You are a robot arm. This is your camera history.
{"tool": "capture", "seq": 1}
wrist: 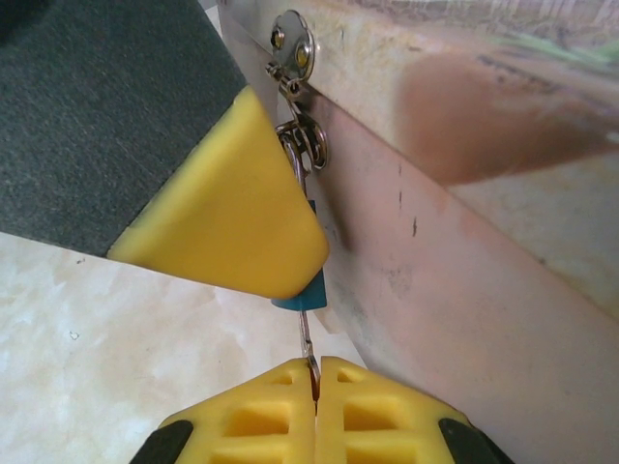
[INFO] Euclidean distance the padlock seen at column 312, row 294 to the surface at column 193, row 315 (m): 0.114
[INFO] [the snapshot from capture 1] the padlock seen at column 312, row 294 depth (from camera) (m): 0.091
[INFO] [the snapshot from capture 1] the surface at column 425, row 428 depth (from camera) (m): 0.061
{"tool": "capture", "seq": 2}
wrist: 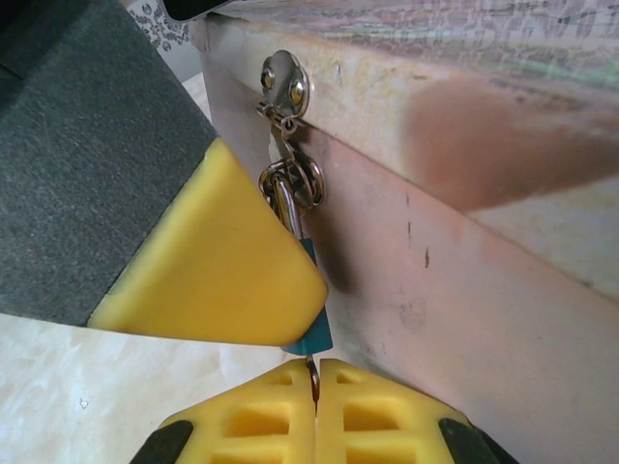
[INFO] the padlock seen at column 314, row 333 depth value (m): 0.084
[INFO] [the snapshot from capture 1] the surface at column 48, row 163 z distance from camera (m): 0.051
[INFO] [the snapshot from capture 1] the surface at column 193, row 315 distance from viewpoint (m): 0.186
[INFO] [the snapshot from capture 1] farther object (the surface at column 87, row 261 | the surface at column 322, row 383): surface at column 87, row 261
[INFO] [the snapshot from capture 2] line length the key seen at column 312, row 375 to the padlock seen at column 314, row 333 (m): 0.009
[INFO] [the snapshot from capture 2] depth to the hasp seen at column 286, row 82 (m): 0.076
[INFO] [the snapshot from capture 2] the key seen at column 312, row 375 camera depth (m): 0.081
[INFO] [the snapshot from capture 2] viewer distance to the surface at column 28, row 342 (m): 0.245
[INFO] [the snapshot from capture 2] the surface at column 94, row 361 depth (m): 0.215
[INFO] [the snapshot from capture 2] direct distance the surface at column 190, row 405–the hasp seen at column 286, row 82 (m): 0.157
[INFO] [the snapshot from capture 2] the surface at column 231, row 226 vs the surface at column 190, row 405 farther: surface at column 190, row 405
